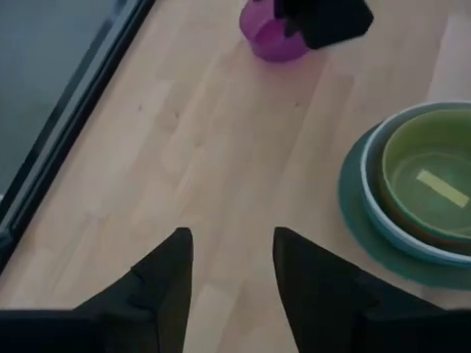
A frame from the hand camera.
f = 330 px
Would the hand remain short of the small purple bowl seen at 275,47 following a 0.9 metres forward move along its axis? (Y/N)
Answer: N
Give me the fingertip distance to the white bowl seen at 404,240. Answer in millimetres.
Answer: 223 millimetres
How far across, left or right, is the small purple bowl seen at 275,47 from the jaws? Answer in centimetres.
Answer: 8.9 centimetres to the right
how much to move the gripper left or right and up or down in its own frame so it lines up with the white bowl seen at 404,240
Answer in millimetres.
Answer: 153 millimetres to the right / 78 millimetres down
